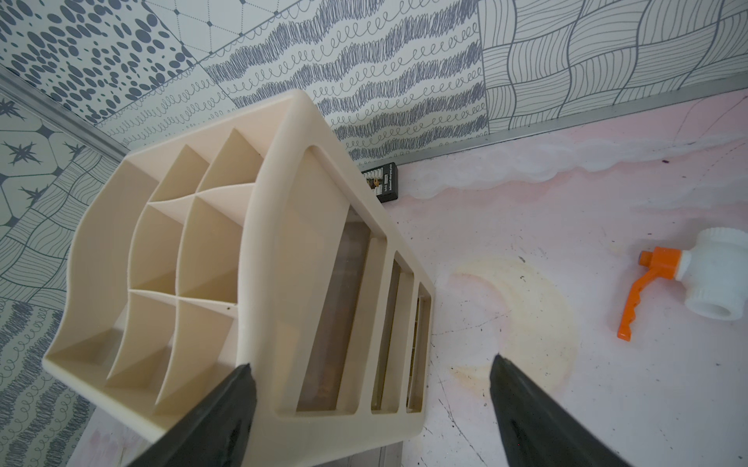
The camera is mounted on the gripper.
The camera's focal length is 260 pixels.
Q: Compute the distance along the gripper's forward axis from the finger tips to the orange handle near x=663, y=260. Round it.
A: 15 centimeters
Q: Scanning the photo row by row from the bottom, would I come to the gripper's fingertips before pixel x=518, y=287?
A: yes
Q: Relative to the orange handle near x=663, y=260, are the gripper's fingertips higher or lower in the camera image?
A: lower
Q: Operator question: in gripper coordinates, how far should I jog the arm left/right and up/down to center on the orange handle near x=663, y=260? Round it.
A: right: 27 centimeters, down: 5 centimeters
